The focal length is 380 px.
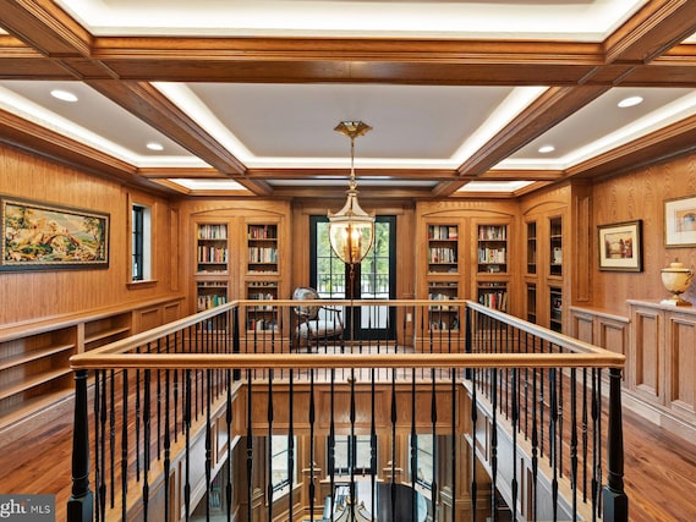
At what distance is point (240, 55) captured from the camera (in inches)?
82.8

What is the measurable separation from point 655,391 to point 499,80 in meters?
3.37

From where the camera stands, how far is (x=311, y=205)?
655 cm

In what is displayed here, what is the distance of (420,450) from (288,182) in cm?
515

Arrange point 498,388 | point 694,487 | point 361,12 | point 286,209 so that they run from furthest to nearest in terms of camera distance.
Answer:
point 286,209
point 498,388
point 694,487
point 361,12

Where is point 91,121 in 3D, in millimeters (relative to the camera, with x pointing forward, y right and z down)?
(3550, -2323, -1264)

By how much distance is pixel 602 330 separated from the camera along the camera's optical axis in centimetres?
434

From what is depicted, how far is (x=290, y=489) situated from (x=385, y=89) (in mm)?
2650

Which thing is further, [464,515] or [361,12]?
[464,515]

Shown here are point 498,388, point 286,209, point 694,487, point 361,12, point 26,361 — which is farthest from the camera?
point 286,209

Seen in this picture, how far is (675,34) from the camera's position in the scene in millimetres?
1803

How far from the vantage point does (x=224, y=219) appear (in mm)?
6323

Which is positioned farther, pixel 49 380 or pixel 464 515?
pixel 464 515

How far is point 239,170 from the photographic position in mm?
4627

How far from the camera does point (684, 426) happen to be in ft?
10.5

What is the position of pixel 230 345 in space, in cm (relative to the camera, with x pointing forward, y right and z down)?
(623, -188, 136)

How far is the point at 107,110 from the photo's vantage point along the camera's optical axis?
3.27 meters

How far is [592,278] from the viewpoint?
4.87m

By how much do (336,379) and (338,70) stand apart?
11.1 feet

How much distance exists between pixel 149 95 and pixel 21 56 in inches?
27.4

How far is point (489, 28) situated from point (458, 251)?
14.6 feet

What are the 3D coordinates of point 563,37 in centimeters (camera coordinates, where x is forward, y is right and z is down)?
(208, 120, -124)
